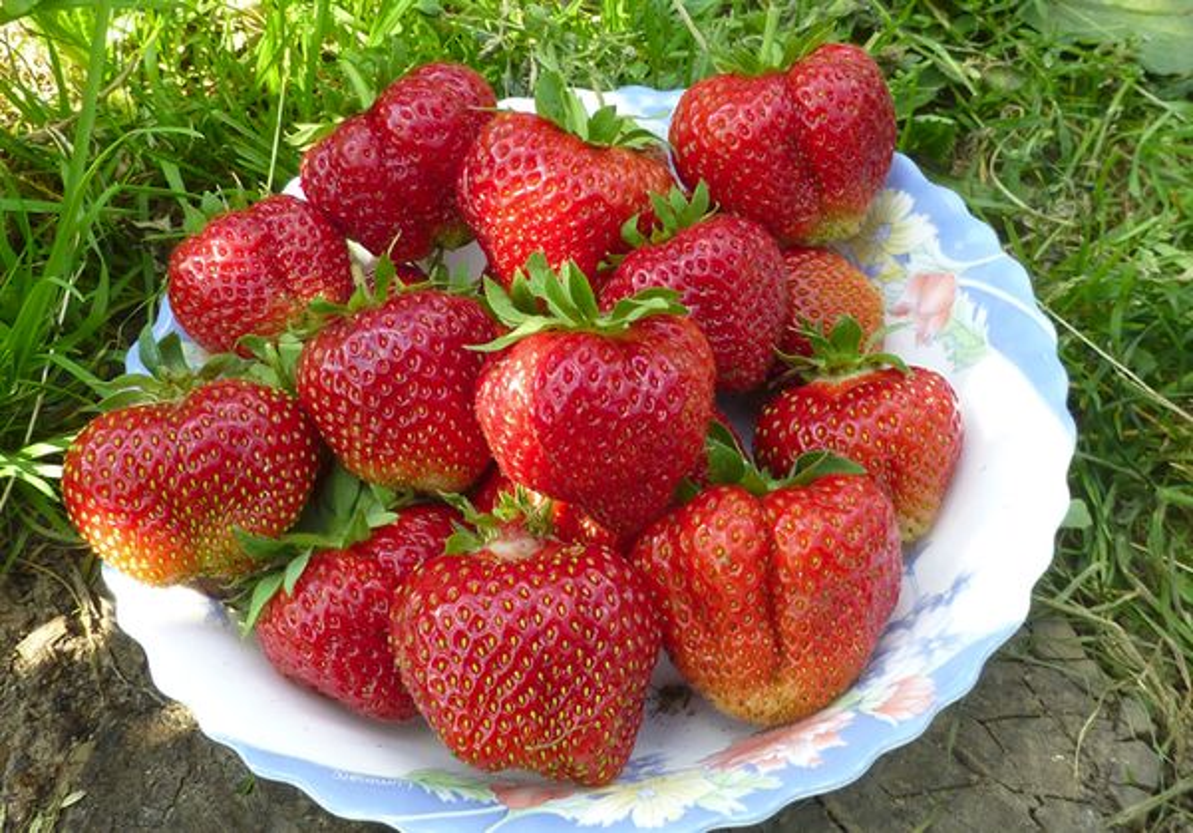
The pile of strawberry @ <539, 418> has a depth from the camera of 44 cm.
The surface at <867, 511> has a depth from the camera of 45 cm.
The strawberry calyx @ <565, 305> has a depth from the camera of 44 cm.
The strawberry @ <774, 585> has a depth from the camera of 44 cm.
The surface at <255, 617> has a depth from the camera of 46 cm.
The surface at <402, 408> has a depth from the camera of 47 cm.
